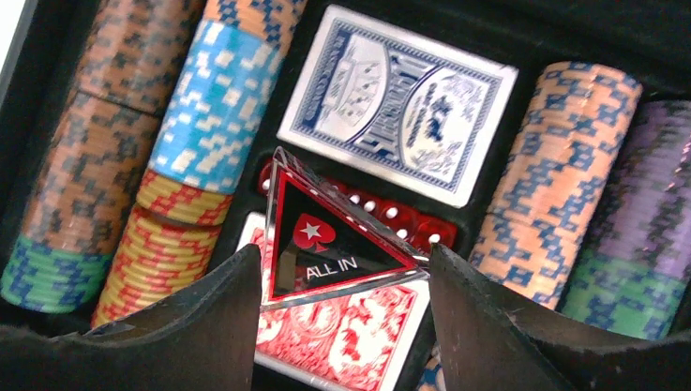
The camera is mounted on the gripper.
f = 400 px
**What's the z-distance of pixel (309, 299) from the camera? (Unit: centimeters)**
15.2

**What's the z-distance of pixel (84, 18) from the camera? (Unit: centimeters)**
18.2

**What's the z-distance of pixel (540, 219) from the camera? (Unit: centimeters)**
15.7

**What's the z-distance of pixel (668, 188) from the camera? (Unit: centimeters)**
15.6

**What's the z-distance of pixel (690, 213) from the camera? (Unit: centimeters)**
15.3

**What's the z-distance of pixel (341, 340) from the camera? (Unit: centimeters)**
18.1

